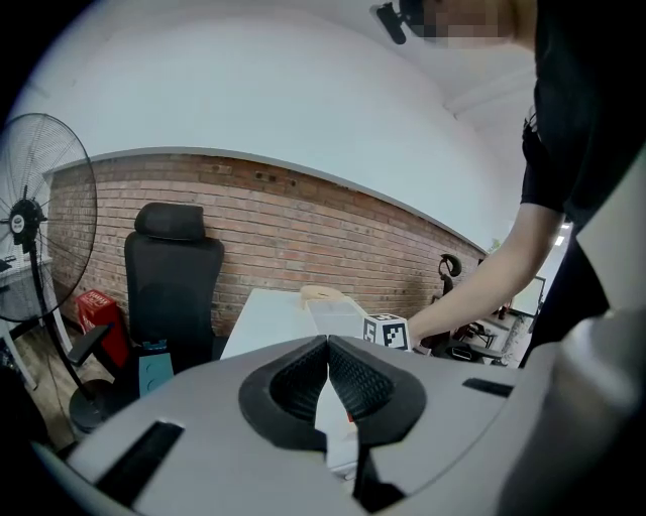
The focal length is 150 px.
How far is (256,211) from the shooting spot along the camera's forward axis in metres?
0.76

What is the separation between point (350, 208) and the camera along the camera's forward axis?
926 mm

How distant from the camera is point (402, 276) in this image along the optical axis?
1.17 metres

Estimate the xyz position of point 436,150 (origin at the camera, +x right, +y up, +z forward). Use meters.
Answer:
(0.917, 0.895, 0.921)

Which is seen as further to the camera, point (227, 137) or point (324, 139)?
point (324, 139)

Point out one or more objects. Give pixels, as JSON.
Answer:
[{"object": "standing fan", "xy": [30, 222]}, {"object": "black office chair", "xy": [171, 282]}]

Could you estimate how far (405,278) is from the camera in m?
1.19

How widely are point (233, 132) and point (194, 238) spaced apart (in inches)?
20.75

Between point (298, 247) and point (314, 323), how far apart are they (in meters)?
0.51

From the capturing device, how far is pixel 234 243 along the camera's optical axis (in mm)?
751

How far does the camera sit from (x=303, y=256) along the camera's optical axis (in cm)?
88.7

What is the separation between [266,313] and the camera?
1.978 ft

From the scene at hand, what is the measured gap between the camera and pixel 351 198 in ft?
3.00

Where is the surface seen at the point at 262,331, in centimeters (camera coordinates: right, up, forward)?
(-21.6, -25.2, 48.5)

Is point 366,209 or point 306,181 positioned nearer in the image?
point 306,181

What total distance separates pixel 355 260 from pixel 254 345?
77.3 cm

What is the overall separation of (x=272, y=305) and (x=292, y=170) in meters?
0.73
